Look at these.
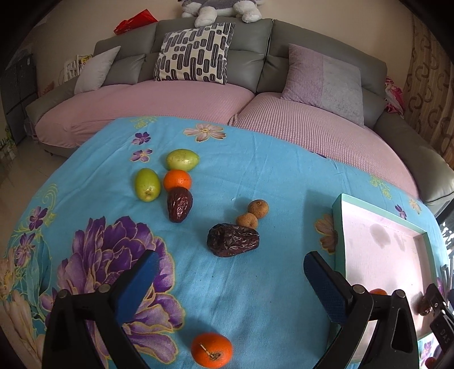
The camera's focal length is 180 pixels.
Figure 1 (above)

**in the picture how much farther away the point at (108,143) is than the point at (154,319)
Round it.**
6 inches

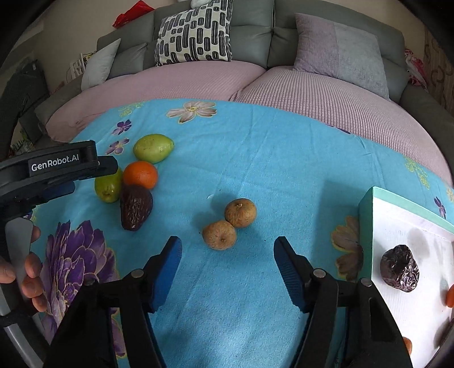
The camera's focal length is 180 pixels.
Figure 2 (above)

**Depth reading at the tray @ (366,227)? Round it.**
4 inches

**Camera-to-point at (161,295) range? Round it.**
3 inches

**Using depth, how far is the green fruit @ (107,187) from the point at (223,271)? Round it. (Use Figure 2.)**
6 inches

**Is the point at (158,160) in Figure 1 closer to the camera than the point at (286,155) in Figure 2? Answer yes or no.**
no

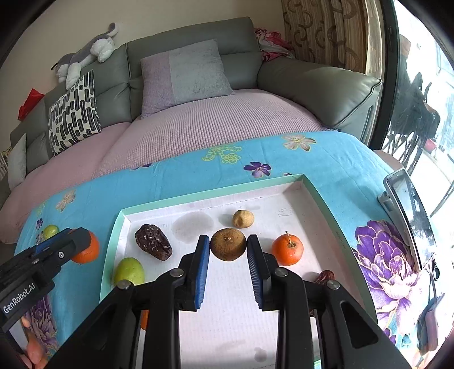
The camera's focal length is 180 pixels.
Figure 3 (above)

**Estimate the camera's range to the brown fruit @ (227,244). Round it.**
5 inches

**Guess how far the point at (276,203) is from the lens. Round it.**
10 inches

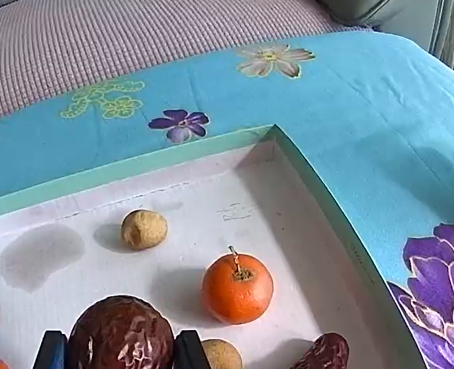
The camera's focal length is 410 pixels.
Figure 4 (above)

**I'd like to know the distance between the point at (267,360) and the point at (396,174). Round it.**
7 inches

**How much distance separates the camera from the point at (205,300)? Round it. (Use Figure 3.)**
7 inches

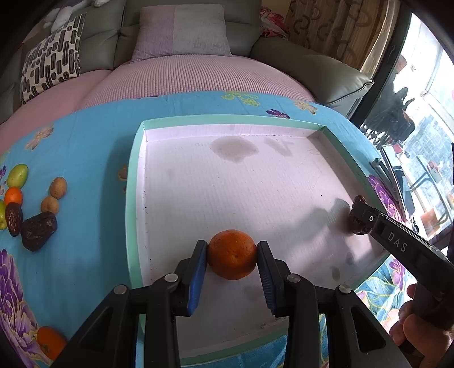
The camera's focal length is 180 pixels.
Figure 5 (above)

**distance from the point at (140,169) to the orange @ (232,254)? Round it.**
5 inches

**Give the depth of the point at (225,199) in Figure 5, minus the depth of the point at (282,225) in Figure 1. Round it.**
-2 inches

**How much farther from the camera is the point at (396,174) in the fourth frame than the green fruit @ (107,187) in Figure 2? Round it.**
5 inches

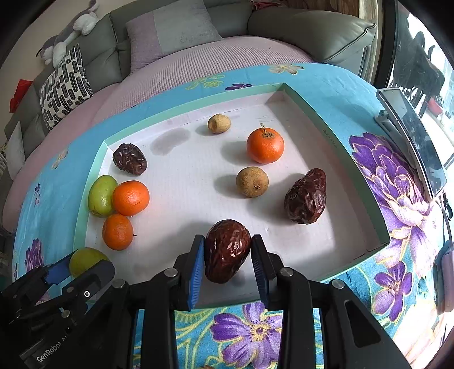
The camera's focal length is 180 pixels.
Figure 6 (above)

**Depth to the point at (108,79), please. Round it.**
25 inches

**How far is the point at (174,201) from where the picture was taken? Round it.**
7 inches

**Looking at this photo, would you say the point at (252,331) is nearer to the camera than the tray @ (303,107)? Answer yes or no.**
yes

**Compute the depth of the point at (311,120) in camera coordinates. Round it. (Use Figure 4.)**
13 inches

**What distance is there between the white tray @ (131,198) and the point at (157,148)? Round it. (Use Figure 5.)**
4 inches

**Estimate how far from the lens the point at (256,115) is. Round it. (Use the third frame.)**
18 inches

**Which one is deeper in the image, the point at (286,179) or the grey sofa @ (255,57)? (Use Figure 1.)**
the grey sofa @ (255,57)

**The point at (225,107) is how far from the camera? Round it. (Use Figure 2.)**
11 inches

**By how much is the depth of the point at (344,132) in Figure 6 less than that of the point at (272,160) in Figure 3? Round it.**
6 inches

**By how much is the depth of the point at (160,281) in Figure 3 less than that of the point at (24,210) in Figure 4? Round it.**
7 inches

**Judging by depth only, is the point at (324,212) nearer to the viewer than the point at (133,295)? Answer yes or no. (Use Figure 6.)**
no

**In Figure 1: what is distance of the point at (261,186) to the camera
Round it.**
10 inches

